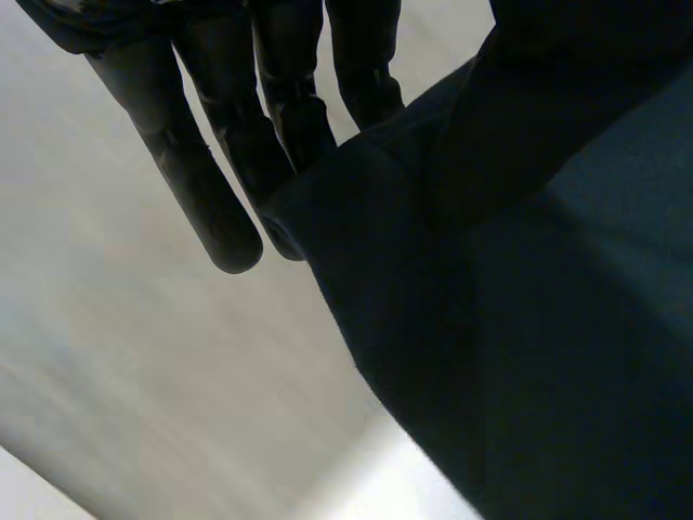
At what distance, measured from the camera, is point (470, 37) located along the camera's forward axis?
24.39 inches

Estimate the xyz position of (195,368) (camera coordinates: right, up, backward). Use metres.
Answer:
(-0.200, -0.138, -0.556)

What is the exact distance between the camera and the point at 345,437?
1.955 ft

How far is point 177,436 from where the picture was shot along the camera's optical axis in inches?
21.81

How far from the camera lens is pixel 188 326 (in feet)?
1.814

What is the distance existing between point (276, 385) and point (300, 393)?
0.035 metres

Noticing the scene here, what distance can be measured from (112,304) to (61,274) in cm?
7.0

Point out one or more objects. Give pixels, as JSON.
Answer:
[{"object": "cloth", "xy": [541, 326]}]

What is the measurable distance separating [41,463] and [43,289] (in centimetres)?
21.7

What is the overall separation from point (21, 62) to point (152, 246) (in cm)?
26.4

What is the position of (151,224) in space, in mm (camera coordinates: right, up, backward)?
(-251, 50, -541)

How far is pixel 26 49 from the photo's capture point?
50.7 centimetres

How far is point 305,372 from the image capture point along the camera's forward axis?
58.4 centimetres

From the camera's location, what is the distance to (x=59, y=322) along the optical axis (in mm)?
524

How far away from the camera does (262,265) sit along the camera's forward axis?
571 mm
